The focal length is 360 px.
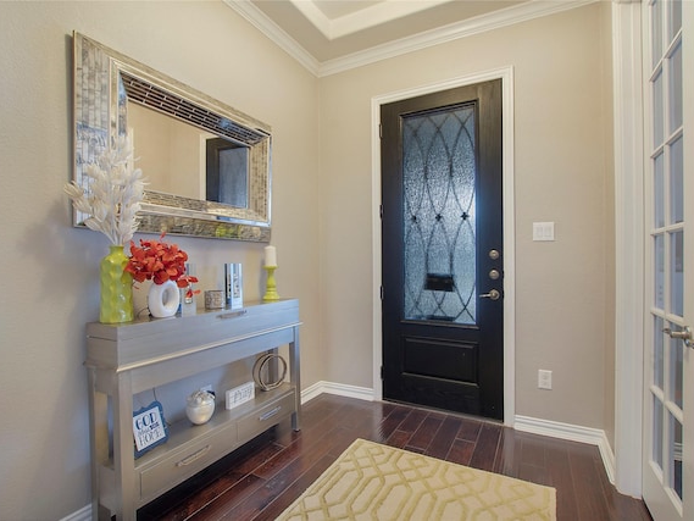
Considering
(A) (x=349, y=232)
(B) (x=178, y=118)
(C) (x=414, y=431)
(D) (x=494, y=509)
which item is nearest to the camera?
(D) (x=494, y=509)

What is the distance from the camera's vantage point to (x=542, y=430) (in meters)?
2.25

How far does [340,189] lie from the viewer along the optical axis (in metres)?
2.96

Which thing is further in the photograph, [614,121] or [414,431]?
[414,431]

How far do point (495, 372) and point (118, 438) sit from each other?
84.0 inches

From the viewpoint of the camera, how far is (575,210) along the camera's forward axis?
216 cm

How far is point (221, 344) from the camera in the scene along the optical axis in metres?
1.79

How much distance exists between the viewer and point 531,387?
7.53 feet

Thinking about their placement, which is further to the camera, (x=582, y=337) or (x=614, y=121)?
(x=582, y=337)

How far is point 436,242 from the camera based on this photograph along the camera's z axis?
2581 millimetres

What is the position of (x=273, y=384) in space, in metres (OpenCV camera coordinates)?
(-0.47, 0.80, 2.31)

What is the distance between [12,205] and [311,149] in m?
2.01

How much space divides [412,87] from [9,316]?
2.65 metres

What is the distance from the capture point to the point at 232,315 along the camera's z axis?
1867 mm

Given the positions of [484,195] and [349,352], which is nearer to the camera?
[484,195]

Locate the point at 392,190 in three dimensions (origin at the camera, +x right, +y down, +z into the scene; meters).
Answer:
(0.35, -0.53, 2.72)

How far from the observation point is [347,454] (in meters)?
2.03

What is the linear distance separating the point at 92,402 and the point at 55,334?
312 mm

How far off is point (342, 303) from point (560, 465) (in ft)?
5.82

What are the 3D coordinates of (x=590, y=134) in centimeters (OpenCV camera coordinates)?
(149, -77, 212)

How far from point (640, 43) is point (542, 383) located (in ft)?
6.26

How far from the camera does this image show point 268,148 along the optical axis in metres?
2.44

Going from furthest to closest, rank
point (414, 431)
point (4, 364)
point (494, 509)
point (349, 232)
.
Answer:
point (349, 232) > point (414, 431) > point (494, 509) > point (4, 364)
